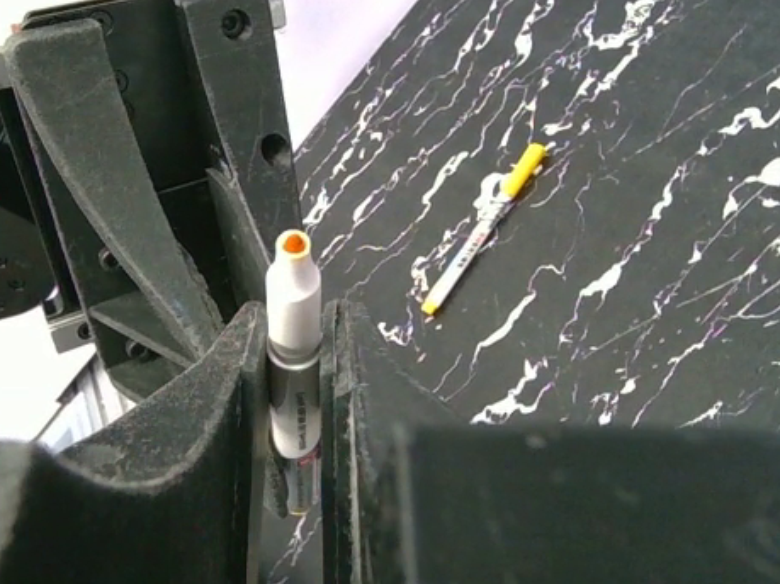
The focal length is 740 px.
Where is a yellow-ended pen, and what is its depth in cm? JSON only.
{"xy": [493, 211], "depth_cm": 51.9}
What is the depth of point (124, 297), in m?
0.20
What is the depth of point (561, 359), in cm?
43.2
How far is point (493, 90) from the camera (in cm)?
59.0
